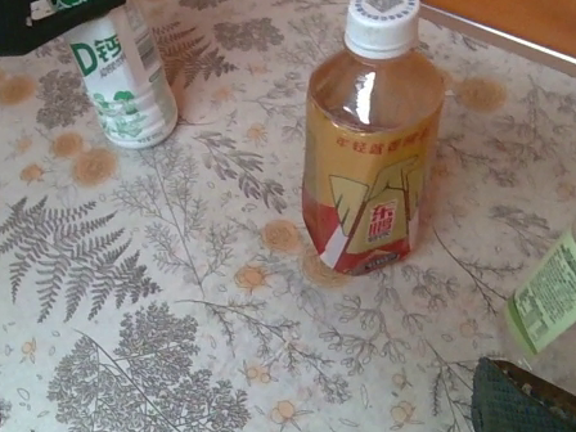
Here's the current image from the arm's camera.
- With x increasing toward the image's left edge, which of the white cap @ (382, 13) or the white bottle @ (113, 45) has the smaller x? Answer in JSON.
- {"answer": "the white cap"}
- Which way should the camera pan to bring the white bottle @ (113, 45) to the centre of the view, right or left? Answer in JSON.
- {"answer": "left"}
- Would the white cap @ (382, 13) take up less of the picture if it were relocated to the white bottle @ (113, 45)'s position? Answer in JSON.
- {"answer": "yes"}
